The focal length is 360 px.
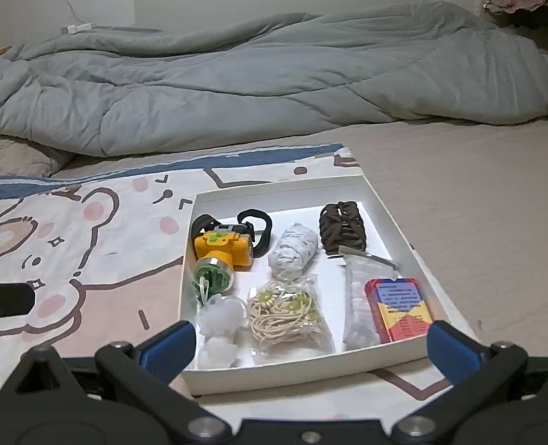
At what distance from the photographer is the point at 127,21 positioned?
1.105 m

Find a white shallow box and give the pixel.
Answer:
(307,371)

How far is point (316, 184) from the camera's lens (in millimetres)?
566

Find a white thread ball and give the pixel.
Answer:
(295, 250)

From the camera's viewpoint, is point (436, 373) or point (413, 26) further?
point (413, 26)

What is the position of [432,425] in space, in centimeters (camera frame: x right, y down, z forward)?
(2.7, 3.6, 5.1)

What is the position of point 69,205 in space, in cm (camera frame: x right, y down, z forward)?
(-40.4, -3.6, 62.4)

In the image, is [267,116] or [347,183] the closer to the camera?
[347,183]

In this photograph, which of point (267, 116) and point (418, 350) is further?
point (267, 116)

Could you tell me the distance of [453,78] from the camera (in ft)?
2.826

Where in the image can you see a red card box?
(398,308)

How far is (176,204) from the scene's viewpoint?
0.603m

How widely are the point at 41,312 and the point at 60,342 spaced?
0.074 metres

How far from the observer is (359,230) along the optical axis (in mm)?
481

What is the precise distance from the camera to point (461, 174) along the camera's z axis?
668 mm

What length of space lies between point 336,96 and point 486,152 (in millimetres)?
397

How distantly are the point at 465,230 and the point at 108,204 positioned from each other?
623 millimetres

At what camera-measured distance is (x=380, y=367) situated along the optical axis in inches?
13.09

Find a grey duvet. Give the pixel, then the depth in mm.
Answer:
[259, 79], 830 mm

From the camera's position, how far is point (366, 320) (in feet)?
1.196

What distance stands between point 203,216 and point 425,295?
299 millimetres

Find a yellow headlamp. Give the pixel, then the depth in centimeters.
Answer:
[225, 250], 44.5 centimeters
